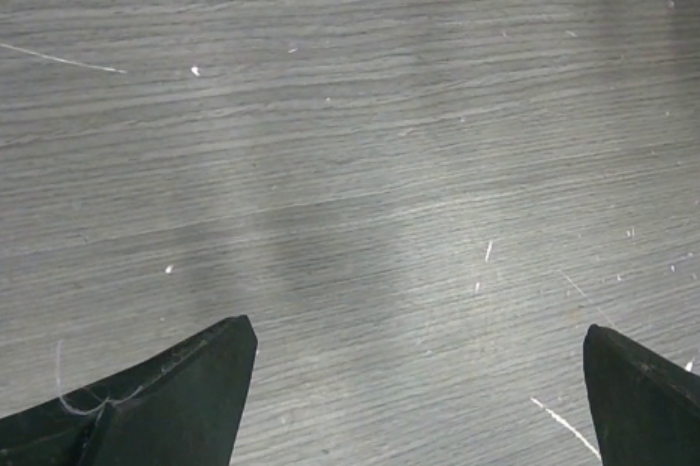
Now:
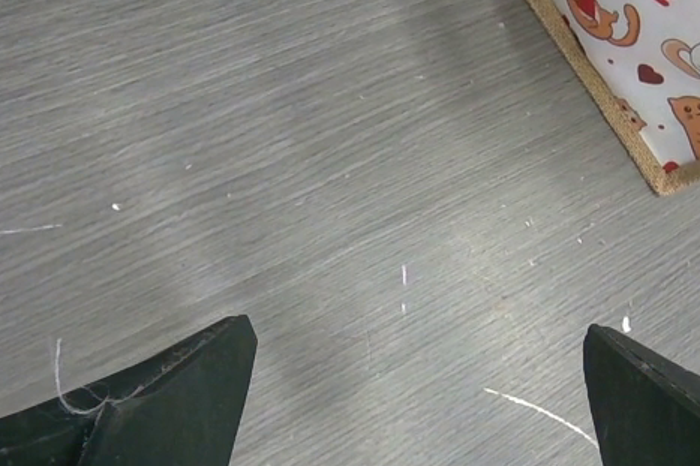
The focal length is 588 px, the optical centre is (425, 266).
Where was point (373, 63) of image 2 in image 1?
[528, 0]
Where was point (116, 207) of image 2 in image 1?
[195, 71]
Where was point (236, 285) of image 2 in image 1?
[306, 206]
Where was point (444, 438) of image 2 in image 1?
[475, 439]
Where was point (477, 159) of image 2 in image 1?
[601, 146]
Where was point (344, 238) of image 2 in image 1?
[438, 190]
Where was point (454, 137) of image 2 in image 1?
[586, 113]
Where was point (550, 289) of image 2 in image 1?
[628, 311]
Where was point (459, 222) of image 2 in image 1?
[561, 210]
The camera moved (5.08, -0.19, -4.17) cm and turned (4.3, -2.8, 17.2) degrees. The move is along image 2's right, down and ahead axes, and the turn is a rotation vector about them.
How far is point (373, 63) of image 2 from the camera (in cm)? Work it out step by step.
Match in image 1: (528, 0)
Lens distortion: small
With the camera's turn undone = (528, 0) rotated by (-4.3, 2.8, -17.2) degrees = (479, 27)
Disparity in x = 479 - 373 = 106 px
Pixels from centre = 479 - 425 = 54 px
Depth = (focal length * move right - pixels from centre * move ahead) / disparity = (588 * 5.08 - 54 * (-4.17)) / 106 = (2987.04 - (-225.18)) / 106 = 3212.22 / 106 = 30.3 cm
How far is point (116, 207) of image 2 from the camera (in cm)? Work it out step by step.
Match in image 1: (195, 71)
Lens distortion: small
With the camera's turn undone = (195, 71) rotated by (-4.3, 2.8, -17.2) degrees = (192, 191)
Disparity in x = 192 - 116 = 76 px
Pixels from centre = 192 - 425 = -233 px
Depth = (focal length * move right - pixels from centre * move ahead) / disparity = (588 * 5.08 - (-233) * (-4.17)) / 76 = (2987.04 - 971.61) / 76 = 2015.43 / 76 = 26.5 cm
